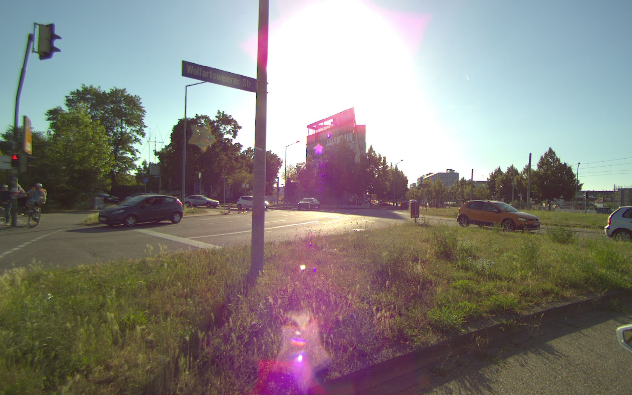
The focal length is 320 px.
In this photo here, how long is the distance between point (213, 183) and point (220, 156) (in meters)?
4.80

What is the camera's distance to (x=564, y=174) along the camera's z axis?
246 ft

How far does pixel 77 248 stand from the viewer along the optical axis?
730cm

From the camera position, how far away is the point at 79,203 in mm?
25811

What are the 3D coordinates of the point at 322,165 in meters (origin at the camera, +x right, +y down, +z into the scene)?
(0.67, -6.16, 60.81)

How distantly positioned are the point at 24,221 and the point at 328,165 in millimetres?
49332

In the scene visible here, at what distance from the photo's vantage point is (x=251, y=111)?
4775 millimetres

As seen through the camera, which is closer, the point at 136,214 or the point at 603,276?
the point at 603,276

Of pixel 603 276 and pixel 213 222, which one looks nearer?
pixel 603 276

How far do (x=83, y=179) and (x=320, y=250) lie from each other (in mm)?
26312

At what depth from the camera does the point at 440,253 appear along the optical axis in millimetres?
6950

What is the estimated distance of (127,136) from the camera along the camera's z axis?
6038 centimetres

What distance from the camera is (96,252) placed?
22.5 ft

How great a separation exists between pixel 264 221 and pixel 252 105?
12.2 m

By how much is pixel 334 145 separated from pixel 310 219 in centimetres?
4702

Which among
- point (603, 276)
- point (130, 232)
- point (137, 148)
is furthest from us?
point (137, 148)

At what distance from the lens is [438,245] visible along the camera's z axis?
7438 mm

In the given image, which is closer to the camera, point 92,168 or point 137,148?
point 92,168

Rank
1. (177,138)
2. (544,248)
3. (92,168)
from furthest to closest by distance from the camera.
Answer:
(177,138)
(92,168)
(544,248)

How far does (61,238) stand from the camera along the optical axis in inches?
343

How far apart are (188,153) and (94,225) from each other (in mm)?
47139

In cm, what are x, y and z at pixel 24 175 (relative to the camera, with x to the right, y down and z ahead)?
(-1809, -146, 1995)

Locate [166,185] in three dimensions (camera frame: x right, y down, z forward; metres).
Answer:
(-24.43, -2.28, 52.03)
